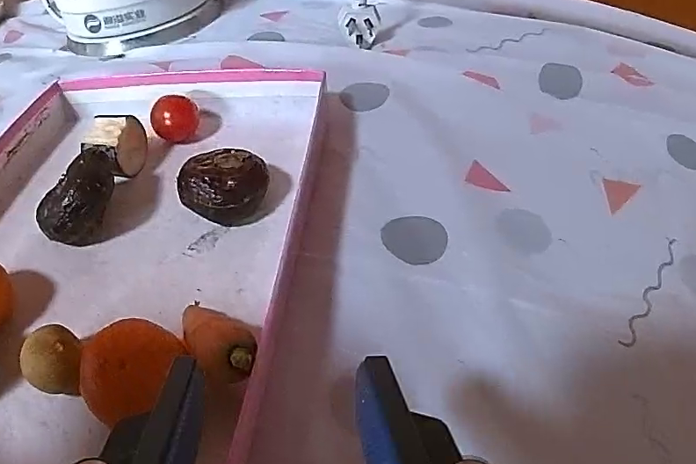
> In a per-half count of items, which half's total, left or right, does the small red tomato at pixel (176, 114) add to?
left
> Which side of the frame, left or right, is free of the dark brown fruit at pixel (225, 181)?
right
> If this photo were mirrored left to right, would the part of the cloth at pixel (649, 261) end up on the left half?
yes
